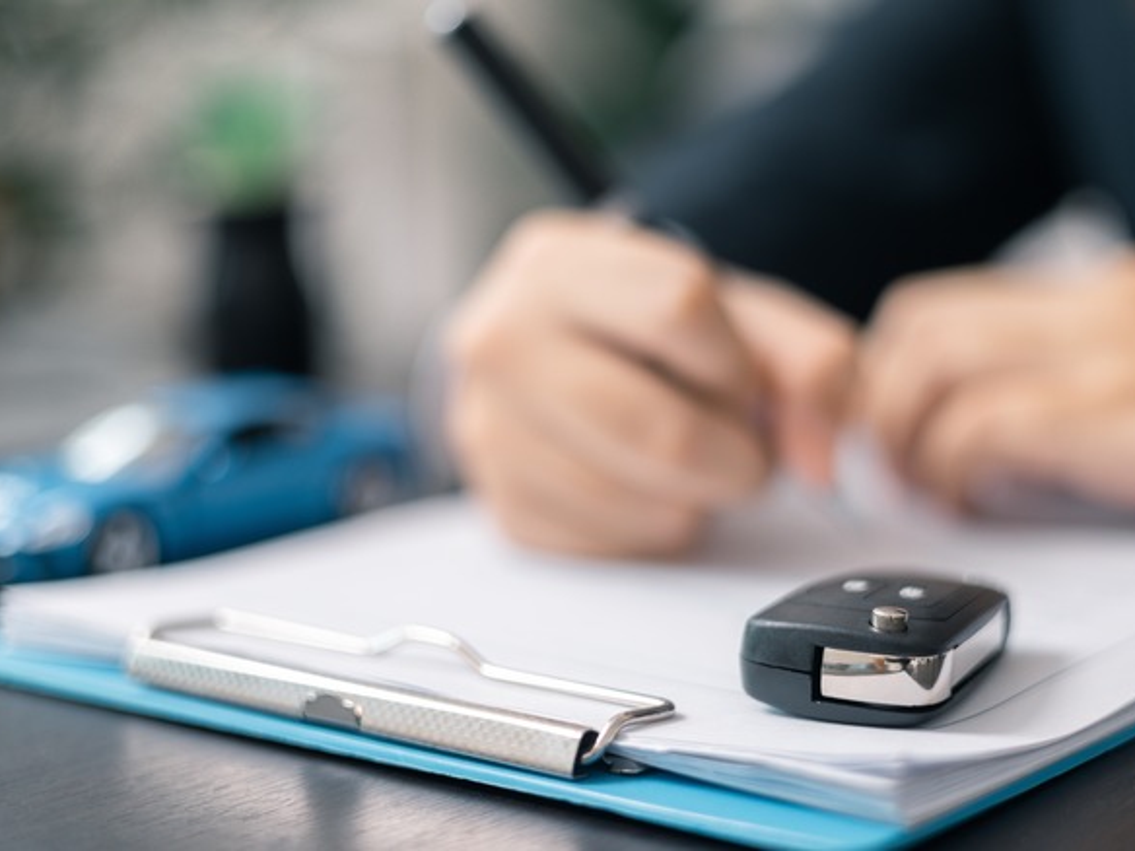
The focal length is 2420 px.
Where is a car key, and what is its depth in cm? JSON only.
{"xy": [873, 646], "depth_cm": 43.3}
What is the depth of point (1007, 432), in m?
0.587
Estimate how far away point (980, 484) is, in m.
0.602
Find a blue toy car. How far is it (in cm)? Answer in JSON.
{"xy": [173, 480], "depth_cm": 60.3}
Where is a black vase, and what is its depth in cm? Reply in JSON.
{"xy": [257, 298], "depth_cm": 90.2}
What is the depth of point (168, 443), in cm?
61.4
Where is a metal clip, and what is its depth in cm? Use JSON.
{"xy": [387, 700], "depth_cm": 44.9}
